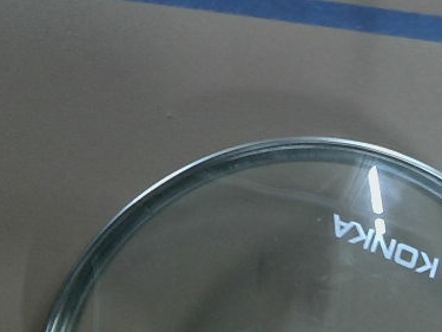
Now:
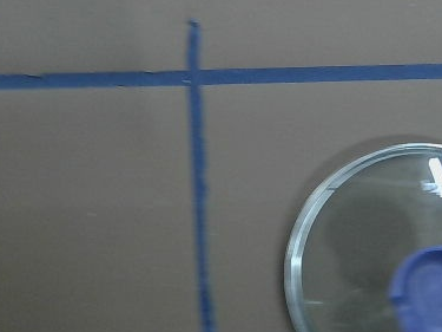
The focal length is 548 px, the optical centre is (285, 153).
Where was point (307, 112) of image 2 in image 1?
[122, 53]
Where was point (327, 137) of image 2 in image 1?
[150, 100]
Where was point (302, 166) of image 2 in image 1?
[99, 142]
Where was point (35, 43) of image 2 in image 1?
out of view
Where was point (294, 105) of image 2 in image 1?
[102, 37]
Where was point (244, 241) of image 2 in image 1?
out of view
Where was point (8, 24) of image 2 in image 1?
out of view
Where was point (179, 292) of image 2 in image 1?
out of view
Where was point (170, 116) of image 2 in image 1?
out of view
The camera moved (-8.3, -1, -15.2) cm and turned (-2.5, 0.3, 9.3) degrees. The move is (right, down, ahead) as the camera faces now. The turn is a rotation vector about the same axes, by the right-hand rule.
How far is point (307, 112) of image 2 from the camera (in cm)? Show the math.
Match in image 1: (122, 53)
Lens distortion: small
Without the rotation = (122, 53) rotated by (2.5, -0.3, -9.3) degrees = (101, 56)
Disparity in x = 101 - 307 = -206 px
Pixels from centre = 101 - 285 = -184 px
Depth = (focal length × move right - pixels from centre × move ahead) / disparity = (548 × (-8.3) - (-184) × (-15.2)) / (-206) = (-4548.4 - 2796.8) / (-206) = -7345.2 / (-206) = 35.7 cm
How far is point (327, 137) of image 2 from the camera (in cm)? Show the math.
Match in image 1: (150, 100)
Lens distortion: small
Without the rotation = (150, 100) rotated by (2.5, -0.3, -9.3) degrees = (138, 99)
Disparity in x = 138 - 327 = -189 px
Pixels from centre = 138 - 285 = -147 px
Depth = (focal length × move right - pixels from centre × move ahead) / disparity = (548 × (-8.3) - (-147) × (-15.2)) / (-189) = (-4548.4 - 2234.4) / (-189) = -6782.8 / (-189) = 35.9 cm
